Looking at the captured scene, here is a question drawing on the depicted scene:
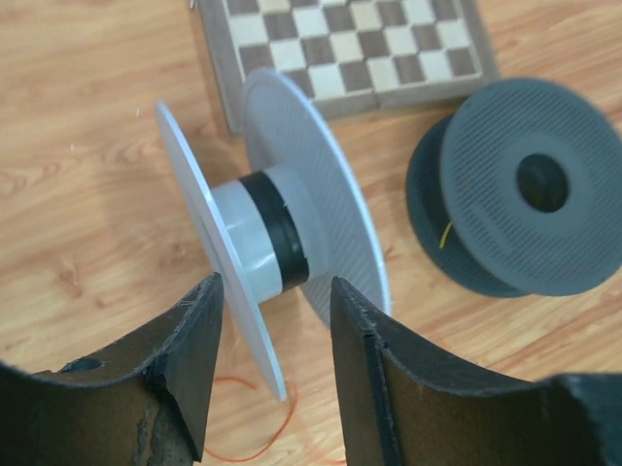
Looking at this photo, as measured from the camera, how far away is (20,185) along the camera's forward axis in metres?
0.337

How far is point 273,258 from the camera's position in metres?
0.242

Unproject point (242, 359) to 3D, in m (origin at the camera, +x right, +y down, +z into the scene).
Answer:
(-0.060, 0.109, 0.358)

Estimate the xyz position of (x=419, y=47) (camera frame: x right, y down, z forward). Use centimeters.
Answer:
(10.7, -18.5, 42.6)

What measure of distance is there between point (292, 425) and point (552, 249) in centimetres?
26.9

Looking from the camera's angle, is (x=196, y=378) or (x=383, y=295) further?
(x=383, y=295)

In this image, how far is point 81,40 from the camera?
14.59 inches

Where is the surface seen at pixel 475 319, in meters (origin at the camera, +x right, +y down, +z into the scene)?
(0.158, 0.084, 0.416)

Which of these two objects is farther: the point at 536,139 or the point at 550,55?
the point at 550,55

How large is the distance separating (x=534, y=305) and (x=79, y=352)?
426 mm

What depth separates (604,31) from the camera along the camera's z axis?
522mm

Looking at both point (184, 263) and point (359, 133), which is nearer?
point (184, 263)

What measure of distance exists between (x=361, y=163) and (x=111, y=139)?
233mm

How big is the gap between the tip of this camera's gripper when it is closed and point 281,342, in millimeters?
233

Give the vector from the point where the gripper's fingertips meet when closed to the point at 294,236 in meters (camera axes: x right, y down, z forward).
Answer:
(0.003, -0.017, 0.094)

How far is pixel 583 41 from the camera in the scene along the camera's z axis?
0.512m

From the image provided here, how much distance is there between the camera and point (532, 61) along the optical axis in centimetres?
48.9

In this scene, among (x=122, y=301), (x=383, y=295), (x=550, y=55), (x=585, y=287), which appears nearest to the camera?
(x=383, y=295)

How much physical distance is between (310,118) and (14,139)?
0.292 meters

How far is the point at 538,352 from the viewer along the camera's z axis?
42.7 cm

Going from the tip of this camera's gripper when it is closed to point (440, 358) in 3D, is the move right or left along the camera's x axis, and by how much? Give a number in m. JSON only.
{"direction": "right", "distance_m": 0.038}

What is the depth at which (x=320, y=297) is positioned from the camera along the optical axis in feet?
0.940

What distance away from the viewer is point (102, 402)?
43 mm

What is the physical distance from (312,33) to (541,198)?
26.0 centimetres

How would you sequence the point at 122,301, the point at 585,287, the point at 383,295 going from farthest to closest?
1. the point at 585,287
2. the point at 122,301
3. the point at 383,295

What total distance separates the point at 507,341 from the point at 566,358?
66 mm

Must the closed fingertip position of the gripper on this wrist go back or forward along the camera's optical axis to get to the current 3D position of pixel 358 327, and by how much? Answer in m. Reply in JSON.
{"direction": "back", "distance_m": 0.050}
